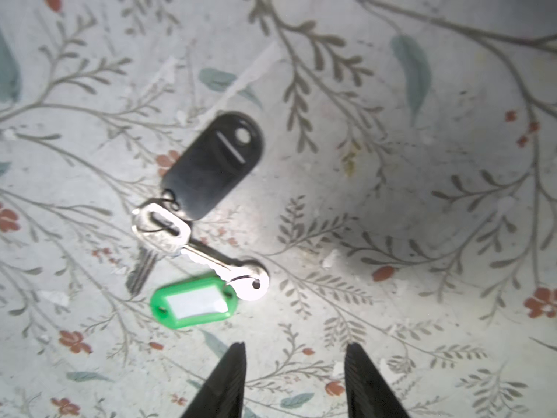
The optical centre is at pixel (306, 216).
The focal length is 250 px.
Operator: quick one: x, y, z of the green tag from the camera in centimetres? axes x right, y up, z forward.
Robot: [-4.9, -4.0, 12.2]
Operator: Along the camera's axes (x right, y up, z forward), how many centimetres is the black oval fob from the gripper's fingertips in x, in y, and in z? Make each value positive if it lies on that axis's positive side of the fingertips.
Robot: [-2.8, 7.2, 0.3]
